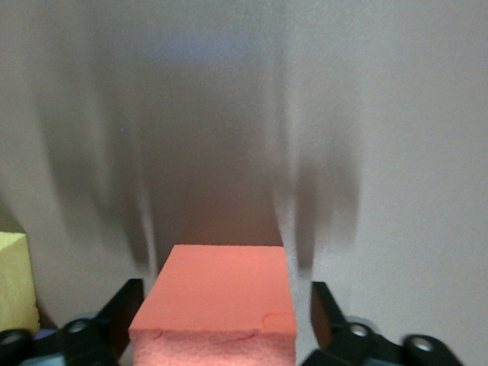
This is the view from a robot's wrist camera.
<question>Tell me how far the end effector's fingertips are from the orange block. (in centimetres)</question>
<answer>Approximately 5.6 centimeters.</answer>
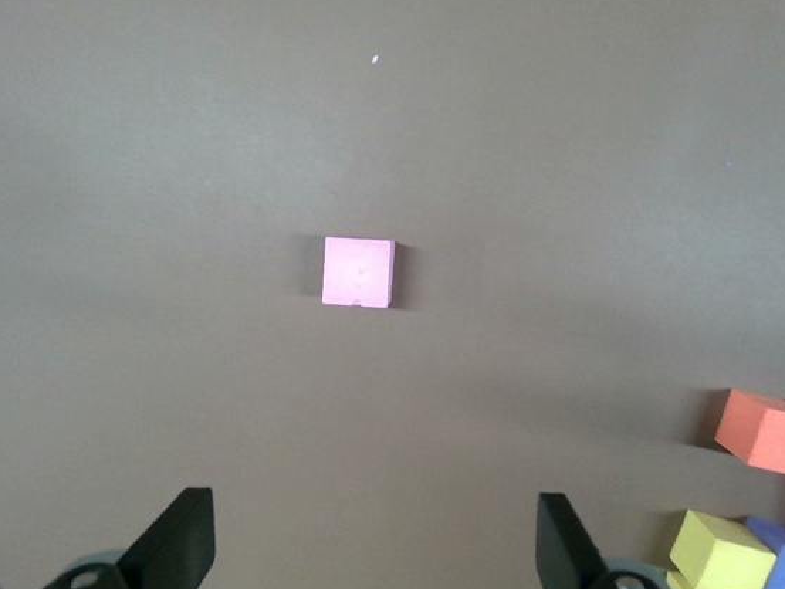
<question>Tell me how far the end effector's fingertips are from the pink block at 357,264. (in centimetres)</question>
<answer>Approximately 36.0 centimeters.</answer>
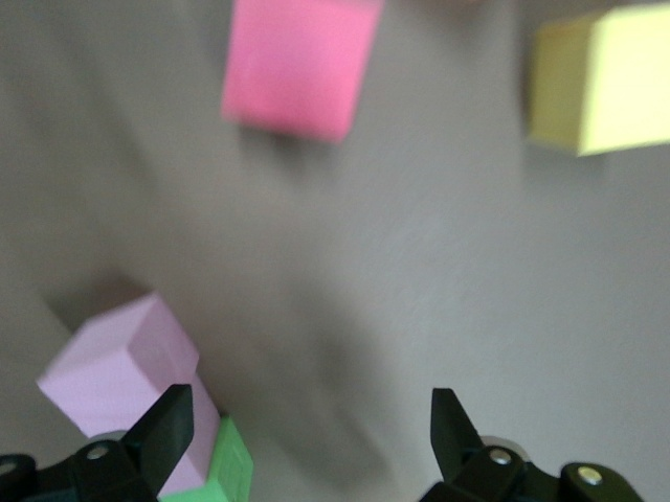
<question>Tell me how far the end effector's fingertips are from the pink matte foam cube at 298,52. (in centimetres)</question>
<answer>Approximately 15.6 centimeters.</answer>
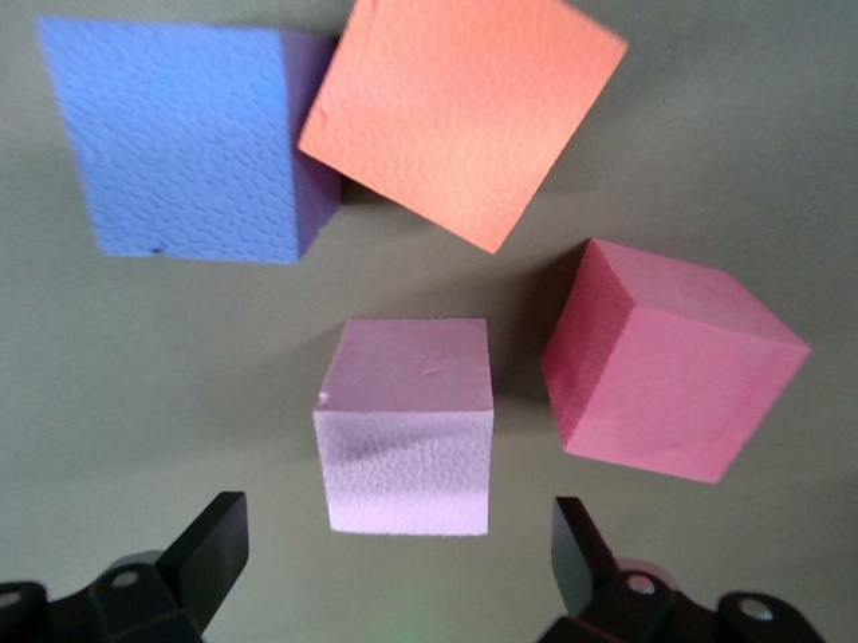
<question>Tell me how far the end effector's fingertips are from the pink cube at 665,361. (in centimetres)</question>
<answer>Approximately 9.8 centimeters.</answer>
